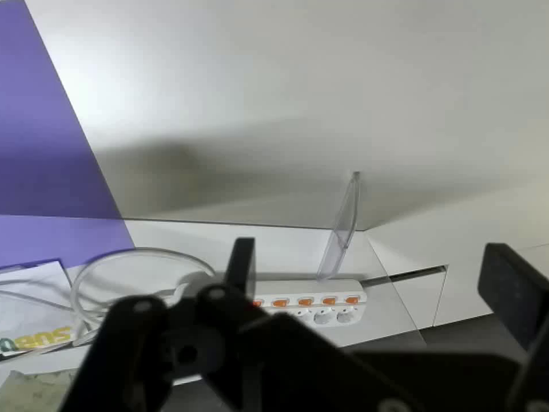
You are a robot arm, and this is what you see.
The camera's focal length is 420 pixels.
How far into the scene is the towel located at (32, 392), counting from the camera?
0.347m

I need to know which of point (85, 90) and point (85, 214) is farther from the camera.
point (85, 214)

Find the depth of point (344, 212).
0.626m

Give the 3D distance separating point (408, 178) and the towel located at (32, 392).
0.524m

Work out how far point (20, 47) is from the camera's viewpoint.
0.430m

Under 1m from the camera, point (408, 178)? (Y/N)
Y

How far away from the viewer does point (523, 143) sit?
0.636m

